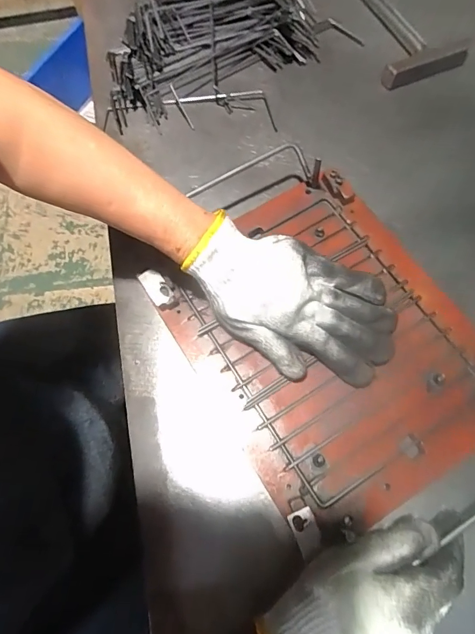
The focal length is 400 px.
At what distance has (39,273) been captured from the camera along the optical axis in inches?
47.47

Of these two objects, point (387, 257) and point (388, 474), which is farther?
point (387, 257)

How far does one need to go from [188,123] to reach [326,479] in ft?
1.383

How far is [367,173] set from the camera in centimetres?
45.5

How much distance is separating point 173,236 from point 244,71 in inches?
12.34

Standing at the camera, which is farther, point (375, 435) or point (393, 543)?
point (375, 435)

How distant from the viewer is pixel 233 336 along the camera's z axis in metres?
0.376

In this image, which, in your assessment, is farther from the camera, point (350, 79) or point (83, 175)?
point (350, 79)

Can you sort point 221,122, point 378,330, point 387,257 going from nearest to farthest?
1. point 378,330
2. point 387,257
3. point 221,122

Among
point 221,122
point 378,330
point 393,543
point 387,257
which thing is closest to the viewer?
point 393,543

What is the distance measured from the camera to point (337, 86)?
20.14 inches

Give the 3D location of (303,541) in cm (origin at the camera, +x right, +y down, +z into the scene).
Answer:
(5.0, 16.9, 30.0)

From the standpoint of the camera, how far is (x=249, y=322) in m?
0.344

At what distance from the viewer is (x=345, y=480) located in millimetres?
332

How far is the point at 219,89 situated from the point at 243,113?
47mm

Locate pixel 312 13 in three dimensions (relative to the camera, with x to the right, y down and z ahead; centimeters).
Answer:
(10.0, -40.1, 54.4)

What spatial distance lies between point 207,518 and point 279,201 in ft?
1.050

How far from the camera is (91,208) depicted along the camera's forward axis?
310mm

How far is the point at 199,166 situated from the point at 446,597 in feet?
1.481

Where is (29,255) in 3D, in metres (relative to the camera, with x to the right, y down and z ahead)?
(-0.635, -0.188, 1.222)

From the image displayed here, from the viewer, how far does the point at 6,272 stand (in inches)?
47.28

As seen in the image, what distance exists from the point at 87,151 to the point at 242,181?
0.205 m

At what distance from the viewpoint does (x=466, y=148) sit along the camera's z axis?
461 millimetres
